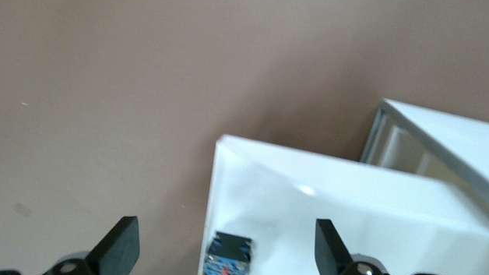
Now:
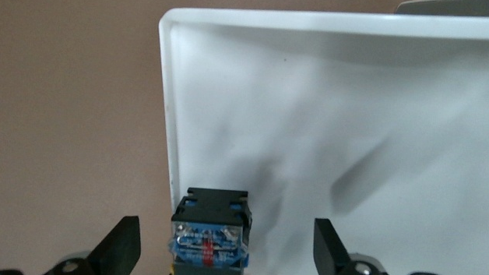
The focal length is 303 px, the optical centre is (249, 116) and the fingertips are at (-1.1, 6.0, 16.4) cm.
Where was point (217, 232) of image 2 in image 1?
[232, 263]
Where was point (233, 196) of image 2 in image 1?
[243, 241]
